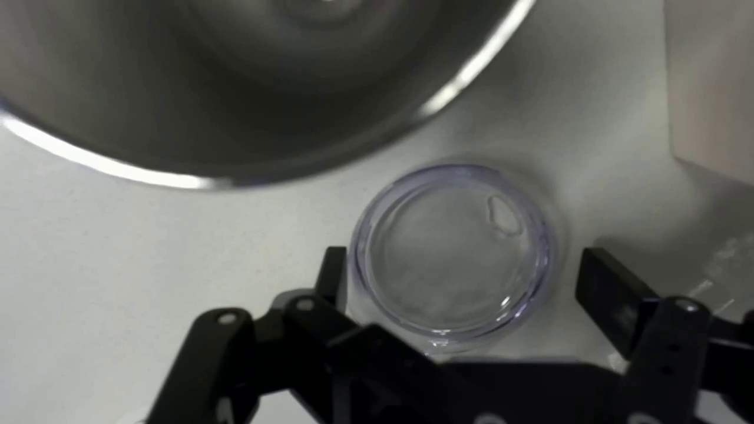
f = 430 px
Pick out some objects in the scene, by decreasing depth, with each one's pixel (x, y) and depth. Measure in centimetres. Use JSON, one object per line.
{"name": "clear plastic object", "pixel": [726, 285], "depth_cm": 18.2}
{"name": "clear plastic object", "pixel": [446, 258], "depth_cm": 17.7}
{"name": "white box", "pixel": [710, 43], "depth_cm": 12.9}

